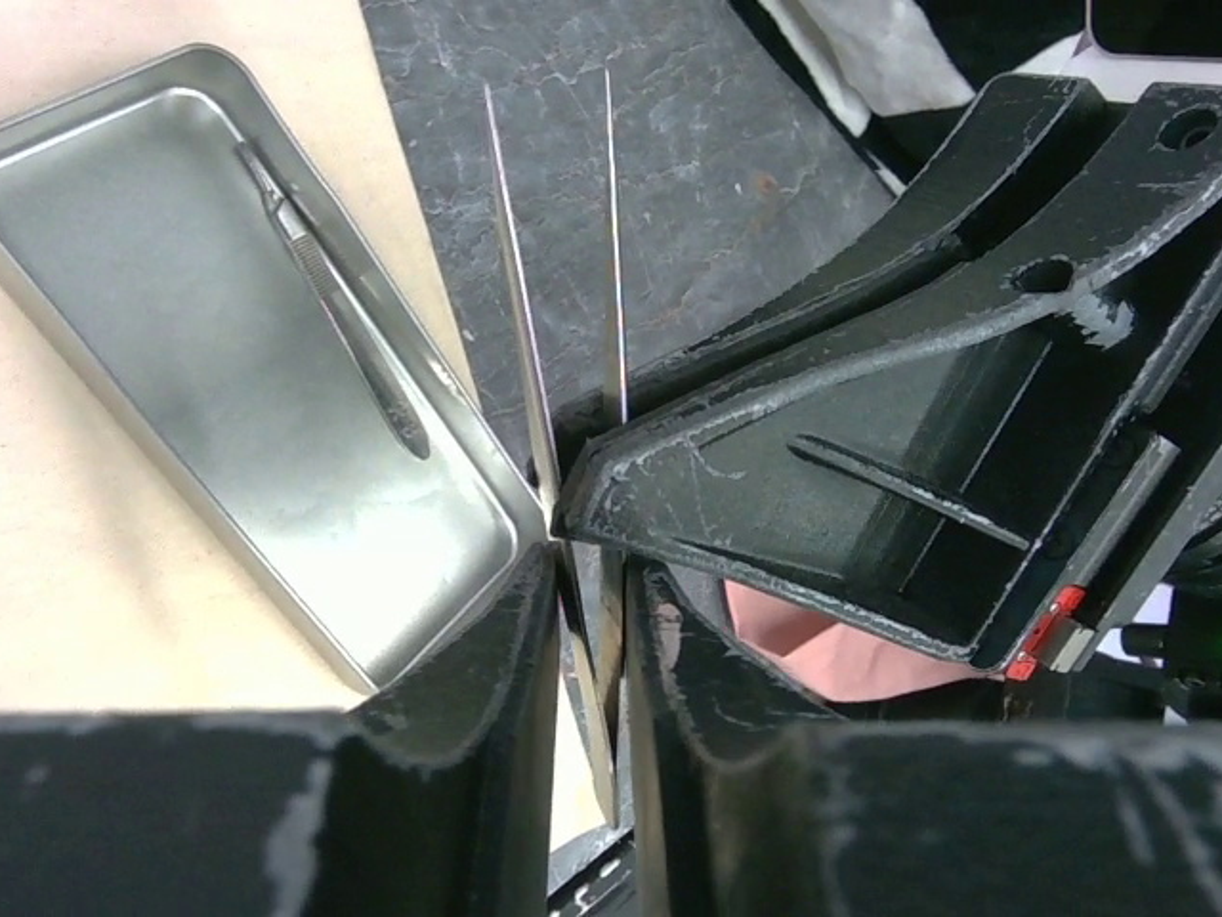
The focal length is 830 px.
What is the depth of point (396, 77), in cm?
30.9
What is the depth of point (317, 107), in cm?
28.5
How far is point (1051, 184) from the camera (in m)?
0.14
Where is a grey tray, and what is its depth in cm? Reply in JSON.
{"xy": [109, 220], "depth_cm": 24.3}
